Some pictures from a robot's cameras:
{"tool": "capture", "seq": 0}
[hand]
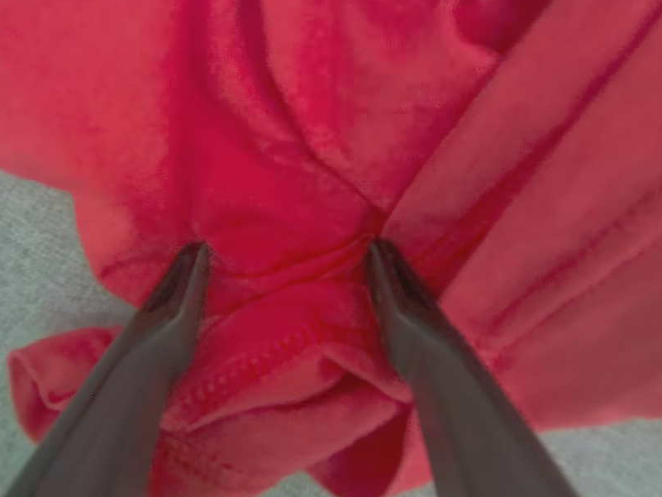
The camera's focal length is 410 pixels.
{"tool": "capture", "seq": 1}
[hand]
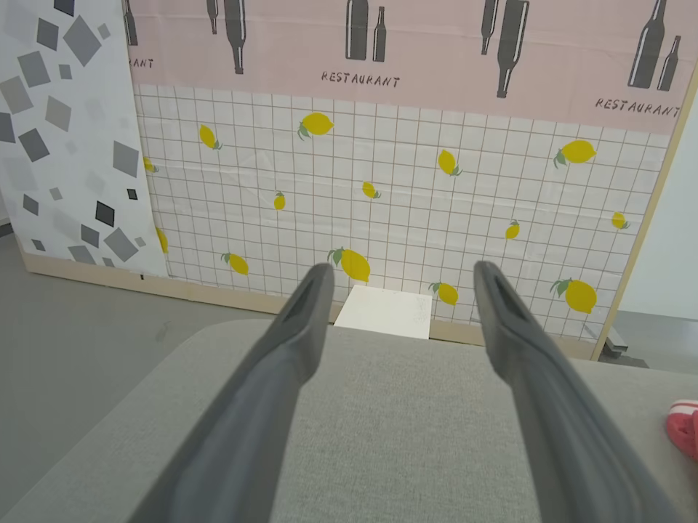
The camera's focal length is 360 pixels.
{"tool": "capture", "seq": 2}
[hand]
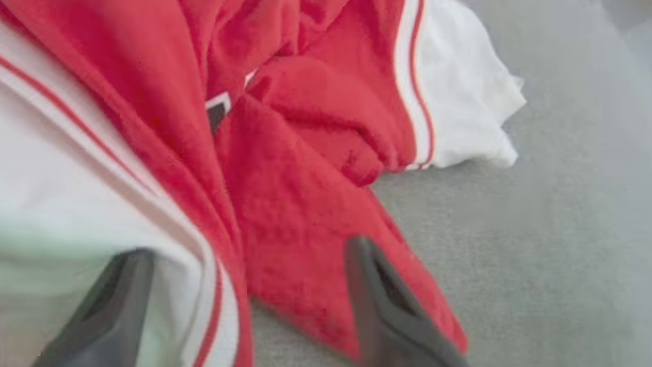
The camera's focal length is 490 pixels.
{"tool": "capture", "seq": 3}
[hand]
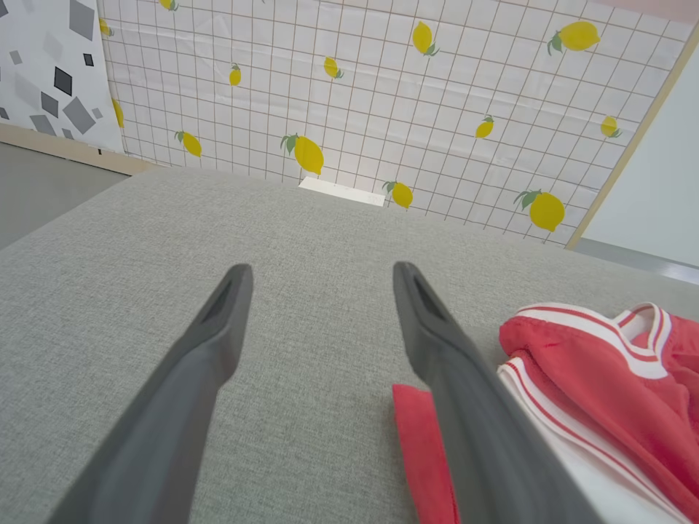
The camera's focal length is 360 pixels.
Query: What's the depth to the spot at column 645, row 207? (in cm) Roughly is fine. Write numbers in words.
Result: one hundred one centimetres
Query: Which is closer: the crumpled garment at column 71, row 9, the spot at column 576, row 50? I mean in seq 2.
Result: the crumpled garment at column 71, row 9
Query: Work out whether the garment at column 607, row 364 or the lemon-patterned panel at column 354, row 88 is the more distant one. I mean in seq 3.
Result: the lemon-patterned panel
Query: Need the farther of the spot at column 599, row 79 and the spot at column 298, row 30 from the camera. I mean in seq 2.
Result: the spot at column 599, row 79
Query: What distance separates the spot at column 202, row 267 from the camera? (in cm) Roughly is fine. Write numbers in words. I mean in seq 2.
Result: eleven centimetres
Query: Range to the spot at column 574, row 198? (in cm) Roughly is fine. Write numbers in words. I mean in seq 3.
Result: eighty-four centimetres
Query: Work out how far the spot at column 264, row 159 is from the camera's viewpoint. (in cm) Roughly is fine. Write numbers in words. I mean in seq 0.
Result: nine centimetres
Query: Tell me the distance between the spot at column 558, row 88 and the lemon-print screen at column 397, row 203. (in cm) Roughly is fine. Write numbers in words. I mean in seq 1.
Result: forty-two centimetres
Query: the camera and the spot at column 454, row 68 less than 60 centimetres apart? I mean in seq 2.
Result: yes
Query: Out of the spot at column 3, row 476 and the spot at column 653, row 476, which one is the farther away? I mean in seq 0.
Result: the spot at column 653, row 476
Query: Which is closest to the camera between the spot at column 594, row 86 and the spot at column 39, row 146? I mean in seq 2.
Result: the spot at column 39, row 146
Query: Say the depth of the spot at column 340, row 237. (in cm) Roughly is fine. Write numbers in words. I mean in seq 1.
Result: ninety-two centimetres
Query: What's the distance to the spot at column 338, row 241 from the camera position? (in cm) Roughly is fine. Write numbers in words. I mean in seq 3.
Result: thirty-two centimetres
